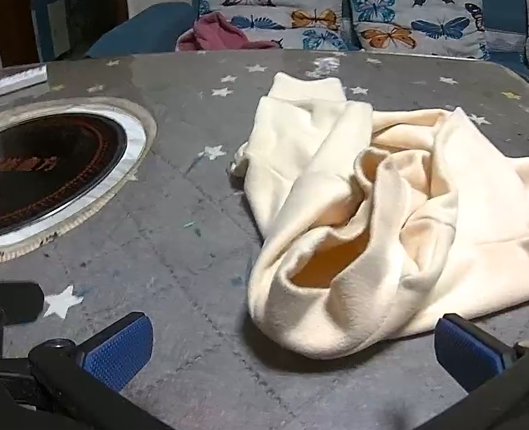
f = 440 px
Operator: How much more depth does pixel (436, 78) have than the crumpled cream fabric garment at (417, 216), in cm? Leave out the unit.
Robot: 30.0
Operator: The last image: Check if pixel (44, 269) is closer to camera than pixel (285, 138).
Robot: yes
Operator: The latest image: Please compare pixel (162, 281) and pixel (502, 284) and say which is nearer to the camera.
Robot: pixel (502, 284)
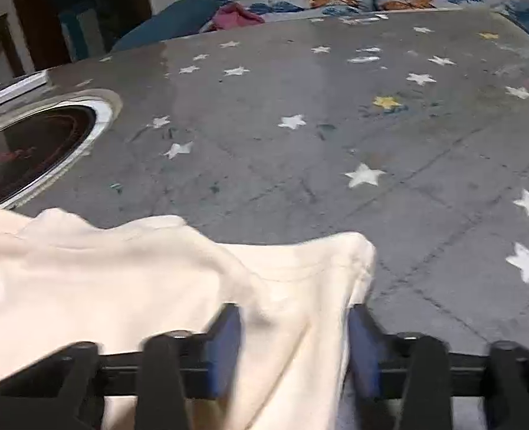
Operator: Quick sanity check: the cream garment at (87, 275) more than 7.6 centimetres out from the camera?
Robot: yes
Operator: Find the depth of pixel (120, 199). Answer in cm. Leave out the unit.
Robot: 28.7
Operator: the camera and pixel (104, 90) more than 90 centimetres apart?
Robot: no
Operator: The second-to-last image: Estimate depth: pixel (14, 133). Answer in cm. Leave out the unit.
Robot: 43.9
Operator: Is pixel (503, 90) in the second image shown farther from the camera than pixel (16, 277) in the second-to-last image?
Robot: yes
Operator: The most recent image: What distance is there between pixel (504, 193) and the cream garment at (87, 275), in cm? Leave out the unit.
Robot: 21.7
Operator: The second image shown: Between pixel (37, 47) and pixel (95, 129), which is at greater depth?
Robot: pixel (37, 47)
